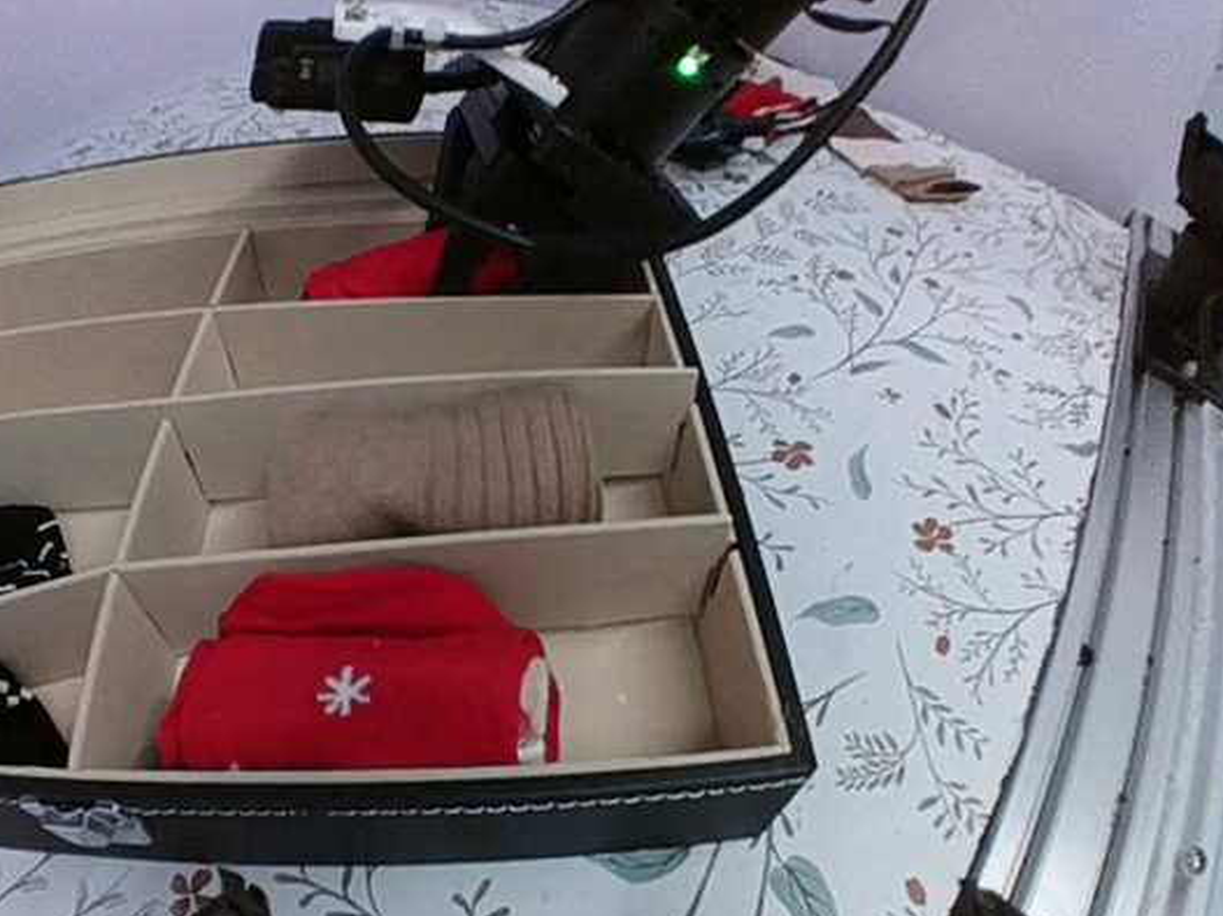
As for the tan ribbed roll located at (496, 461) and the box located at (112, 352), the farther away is the box.
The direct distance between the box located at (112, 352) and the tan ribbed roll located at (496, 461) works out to 17.4 centimeters.
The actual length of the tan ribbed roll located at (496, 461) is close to 8.5 centimeters.
